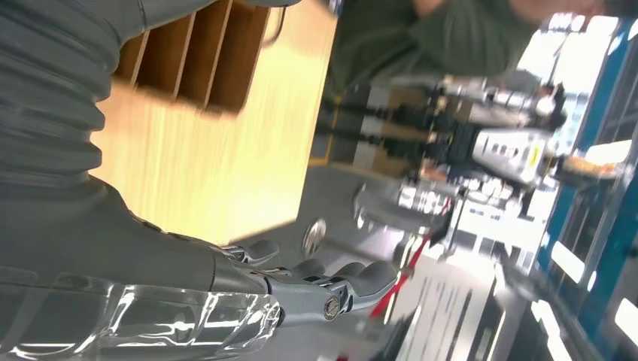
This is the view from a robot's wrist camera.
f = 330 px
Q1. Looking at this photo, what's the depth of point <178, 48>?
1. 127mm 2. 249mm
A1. 2

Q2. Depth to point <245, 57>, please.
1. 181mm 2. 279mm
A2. 2

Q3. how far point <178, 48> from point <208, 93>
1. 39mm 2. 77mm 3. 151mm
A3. 1

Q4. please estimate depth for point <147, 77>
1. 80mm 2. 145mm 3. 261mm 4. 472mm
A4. 3

